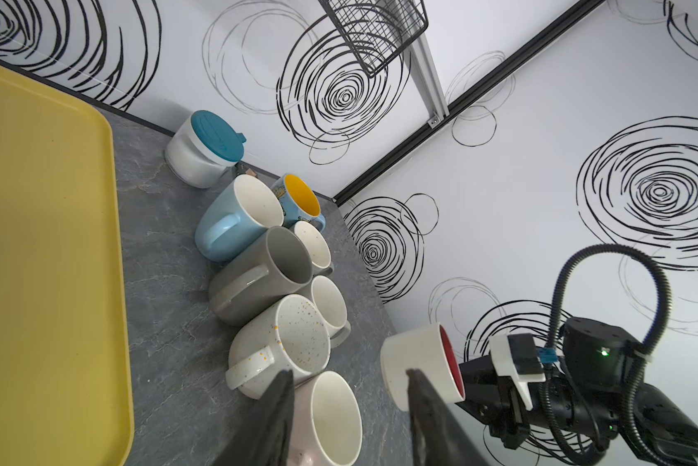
**The yellow tray at pixel (x=44, y=372) is the goal; which way does the teal lid move relative to the camera: farther or closer?**
closer

**Camera-relative depth: does the white mug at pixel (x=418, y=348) move closer or farther to get to the yellow tray at pixel (x=44, y=372)?**
closer

**Which direction in the image, down or up, should the teal lid be moved toward the yellow tray at pixel (x=44, y=372)?**
down

**Which horizontal direction in the frame leads the teal lid to the white mug?**
right

